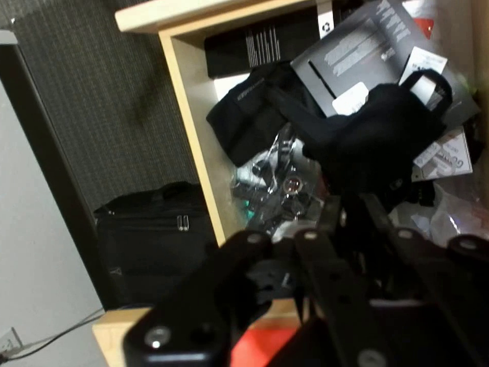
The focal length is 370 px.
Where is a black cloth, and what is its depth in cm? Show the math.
Position in the image: (246, 122)
Edge pixels: (216, 137), (301, 83)
Span in pixels = √((301 - 216)² + (137 - 83)²) = 101 px
True span ≈ 12.6 cm
Depth = focal length · true span / span in pixels = 370 · 12.6 / 101 = 46.2 cm
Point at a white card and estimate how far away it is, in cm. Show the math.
Position in the image: (348, 102)
Edge pixels: (337, 111), (367, 89)
Span in pixels = √((367 - 337)² + (111 - 89)²) = 37 px
True span ≈ 3.9 cm
Depth = focal length · true span / span in pixels = 370 · 3.9 / 37 = 39.0 cm
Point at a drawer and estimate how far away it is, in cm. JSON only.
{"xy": [185, 22], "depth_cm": 38.8}
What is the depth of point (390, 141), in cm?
36.2
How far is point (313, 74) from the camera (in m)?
0.41
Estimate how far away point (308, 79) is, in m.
0.41
